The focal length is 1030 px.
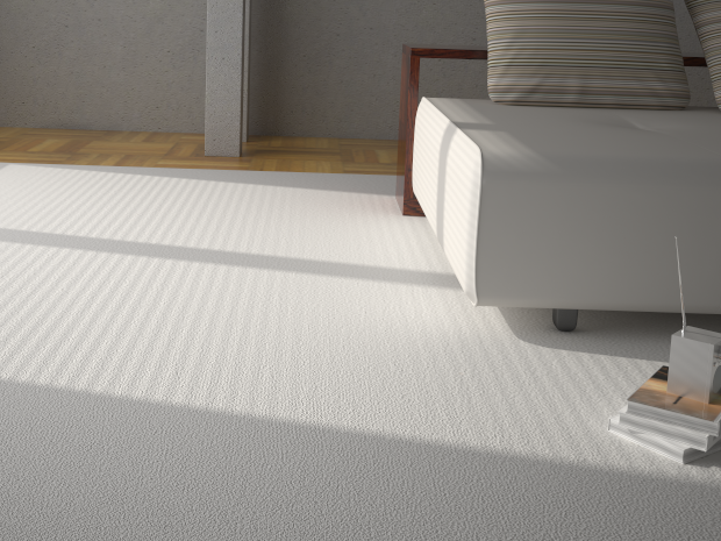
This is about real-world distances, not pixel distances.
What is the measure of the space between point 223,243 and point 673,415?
200cm

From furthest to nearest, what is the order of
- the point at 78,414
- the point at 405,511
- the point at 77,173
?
the point at 77,173
the point at 78,414
the point at 405,511

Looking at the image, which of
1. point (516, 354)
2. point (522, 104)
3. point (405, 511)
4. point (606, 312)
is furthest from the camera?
point (522, 104)

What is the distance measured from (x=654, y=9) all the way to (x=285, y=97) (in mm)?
3045

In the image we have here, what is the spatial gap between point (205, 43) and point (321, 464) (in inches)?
192

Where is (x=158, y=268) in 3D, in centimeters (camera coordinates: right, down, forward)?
(-68, -1, 343)

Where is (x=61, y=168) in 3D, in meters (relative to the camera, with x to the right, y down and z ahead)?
(-1.54, -0.52, 5.19)

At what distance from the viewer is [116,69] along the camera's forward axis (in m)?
6.54

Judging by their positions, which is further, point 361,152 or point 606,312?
point 361,152

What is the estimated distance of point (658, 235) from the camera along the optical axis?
9.28ft

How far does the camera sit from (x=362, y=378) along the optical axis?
255 centimetres

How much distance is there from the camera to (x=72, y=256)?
352cm

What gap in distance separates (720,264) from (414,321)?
2.78 ft

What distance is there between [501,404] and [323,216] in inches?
79.2

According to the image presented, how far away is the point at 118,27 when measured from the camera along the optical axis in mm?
6462

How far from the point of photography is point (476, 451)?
2187mm

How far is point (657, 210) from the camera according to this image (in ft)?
9.21

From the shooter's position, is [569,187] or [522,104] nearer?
[569,187]

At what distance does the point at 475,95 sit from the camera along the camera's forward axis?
6.69 meters

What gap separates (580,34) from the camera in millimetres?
3994

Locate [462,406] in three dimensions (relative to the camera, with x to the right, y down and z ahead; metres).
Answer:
(0.23, 0.31, 2.42)

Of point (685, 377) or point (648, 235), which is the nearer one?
point (685, 377)

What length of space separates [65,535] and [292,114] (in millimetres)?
5101
